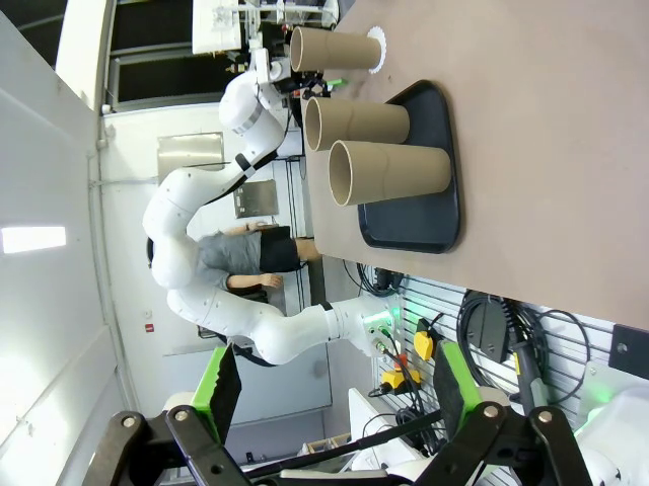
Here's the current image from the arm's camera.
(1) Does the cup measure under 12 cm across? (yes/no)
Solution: Yes
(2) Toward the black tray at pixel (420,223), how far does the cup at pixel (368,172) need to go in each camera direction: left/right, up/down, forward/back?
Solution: 10.2 cm right, 4.9 cm down, 14.8 cm forward
